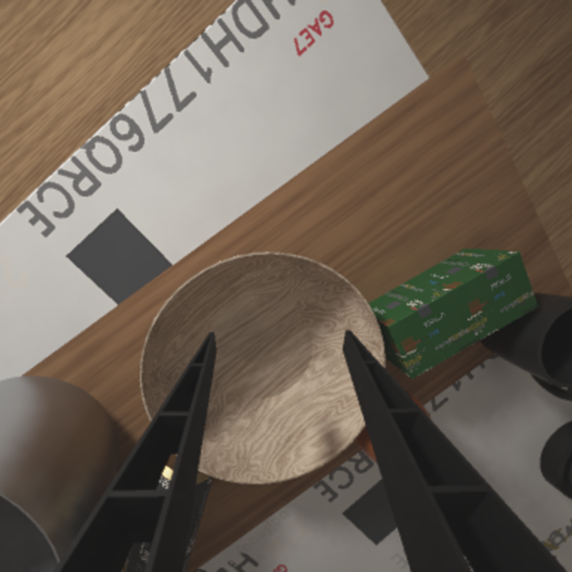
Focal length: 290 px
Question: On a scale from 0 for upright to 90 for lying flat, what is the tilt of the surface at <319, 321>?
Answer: ~60 deg.

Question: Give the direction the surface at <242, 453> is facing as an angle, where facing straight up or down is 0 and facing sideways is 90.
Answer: ~59 deg.

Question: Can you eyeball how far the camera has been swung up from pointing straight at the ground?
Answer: ~15 deg.

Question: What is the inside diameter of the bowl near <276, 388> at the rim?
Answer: ~176 mm.

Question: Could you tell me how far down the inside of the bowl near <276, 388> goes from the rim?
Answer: ~50 mm.

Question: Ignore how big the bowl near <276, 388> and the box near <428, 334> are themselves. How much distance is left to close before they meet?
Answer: ~8 mm.

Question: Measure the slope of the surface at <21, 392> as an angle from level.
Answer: ~84 deg.

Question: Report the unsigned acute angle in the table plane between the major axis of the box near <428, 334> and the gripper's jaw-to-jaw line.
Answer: ~28 deg.

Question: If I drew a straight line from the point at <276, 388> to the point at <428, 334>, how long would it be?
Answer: ~135 mm.

